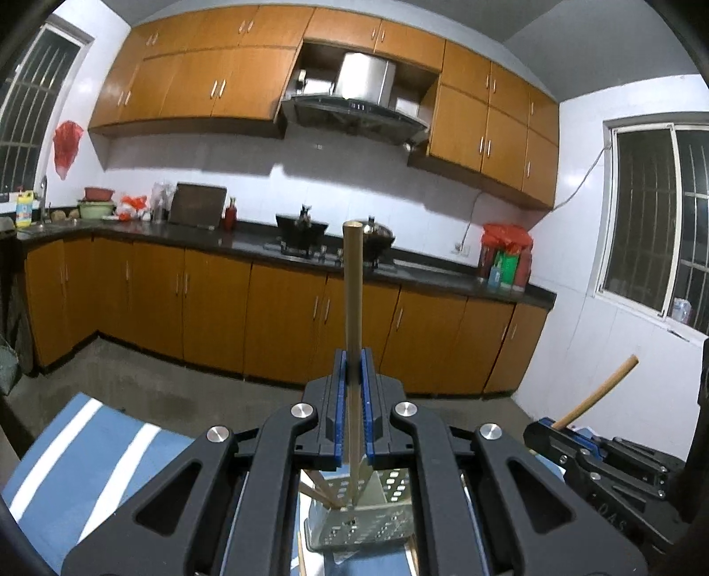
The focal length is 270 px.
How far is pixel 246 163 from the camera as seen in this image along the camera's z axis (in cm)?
170.0

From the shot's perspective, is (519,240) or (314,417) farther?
(519,240)

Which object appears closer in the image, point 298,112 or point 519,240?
point 298,112

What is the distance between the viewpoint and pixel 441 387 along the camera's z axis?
1.651 m

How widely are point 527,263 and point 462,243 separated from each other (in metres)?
0.561

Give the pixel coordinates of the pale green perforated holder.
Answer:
(377, 523)

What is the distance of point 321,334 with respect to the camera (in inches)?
57.04

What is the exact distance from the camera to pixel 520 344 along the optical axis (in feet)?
5.428

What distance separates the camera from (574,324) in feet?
4.532

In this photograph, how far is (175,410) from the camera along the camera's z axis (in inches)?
42.10

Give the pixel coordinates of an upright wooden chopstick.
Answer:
(353, 284)

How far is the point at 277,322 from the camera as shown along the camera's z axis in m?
1.400

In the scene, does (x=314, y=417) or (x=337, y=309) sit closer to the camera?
(x=314, y=417)

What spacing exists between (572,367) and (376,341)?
4.409ft

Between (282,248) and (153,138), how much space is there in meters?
1.561

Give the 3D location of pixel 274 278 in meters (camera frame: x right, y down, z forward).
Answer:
(-0.396, -0.050, 1.340)

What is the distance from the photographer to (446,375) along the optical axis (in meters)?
1.629

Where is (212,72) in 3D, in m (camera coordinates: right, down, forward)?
(-0.894, -1.373, 1.152)

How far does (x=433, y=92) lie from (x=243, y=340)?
77.65 inches
